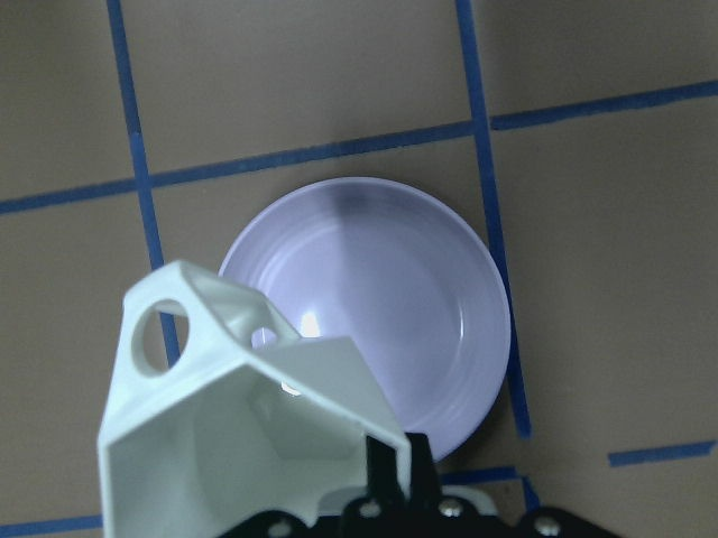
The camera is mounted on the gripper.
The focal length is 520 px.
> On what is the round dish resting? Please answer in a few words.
On a tan, blue-lined surface
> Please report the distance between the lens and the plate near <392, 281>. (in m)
roughly 0.357 m
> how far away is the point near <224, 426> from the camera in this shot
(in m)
roughly 0.184 m
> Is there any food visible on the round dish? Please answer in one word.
No
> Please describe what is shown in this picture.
A white gripper part is seen above a round, pale purple dish resting on a tan surface marked with a grid of blue lines.
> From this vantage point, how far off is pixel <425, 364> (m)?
roughly 0.359 m
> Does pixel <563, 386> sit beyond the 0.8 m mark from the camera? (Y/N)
N
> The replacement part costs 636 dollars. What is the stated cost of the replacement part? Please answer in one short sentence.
The replacement part costs 636 dollars.
